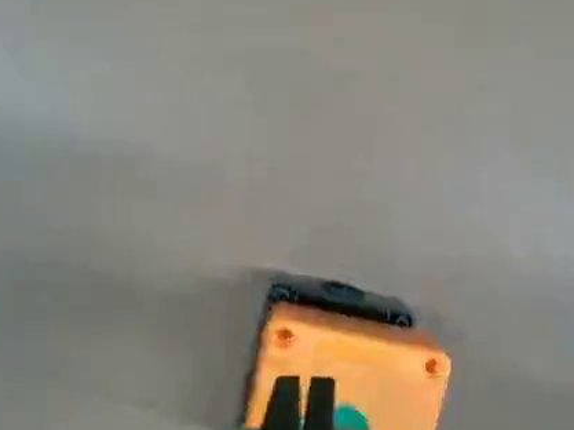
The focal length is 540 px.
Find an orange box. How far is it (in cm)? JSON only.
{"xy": [390, 370], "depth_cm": 19.1}
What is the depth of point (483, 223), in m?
0.285
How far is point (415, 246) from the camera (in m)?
0.283
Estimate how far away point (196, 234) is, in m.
0.277
